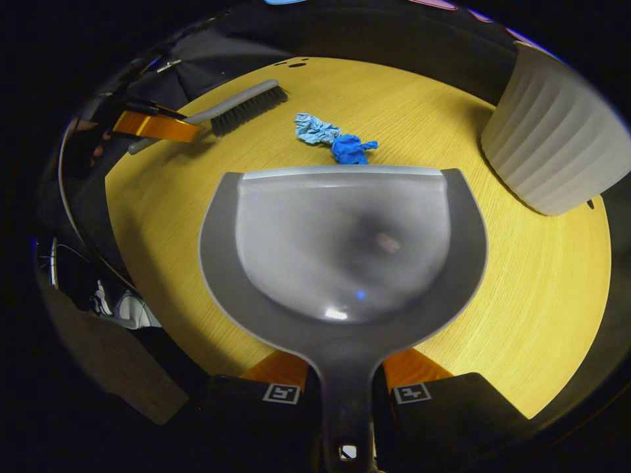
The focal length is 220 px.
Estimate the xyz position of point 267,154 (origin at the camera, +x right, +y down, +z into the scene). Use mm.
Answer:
(-62, -115, 241)

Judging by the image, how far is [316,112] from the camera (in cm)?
26.7

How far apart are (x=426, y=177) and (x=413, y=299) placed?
11.6 cm

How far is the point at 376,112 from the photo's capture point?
255 millimetres

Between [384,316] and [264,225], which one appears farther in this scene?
[264,225]

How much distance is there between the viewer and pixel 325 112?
266mm

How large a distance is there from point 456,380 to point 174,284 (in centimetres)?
25.8

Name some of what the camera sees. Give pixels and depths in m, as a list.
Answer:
- dustpan [342,244]: 0.161 m
- blue trash [334,138]: 0.212 m

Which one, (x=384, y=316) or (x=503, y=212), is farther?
(x=503, y=212)

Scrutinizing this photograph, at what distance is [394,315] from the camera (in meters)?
0.134

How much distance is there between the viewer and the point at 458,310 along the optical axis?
92 millimetres

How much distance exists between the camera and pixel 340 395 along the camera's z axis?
7.3 centimetres

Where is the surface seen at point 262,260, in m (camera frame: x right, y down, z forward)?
(-0.042, 0.021, 0.163)

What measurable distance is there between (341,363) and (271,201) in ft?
0.486

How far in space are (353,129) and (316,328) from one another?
262 mm

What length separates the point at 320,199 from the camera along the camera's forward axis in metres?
0.172

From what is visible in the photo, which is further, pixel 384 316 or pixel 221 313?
pixel 221 313

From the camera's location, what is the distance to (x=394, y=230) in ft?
0.514
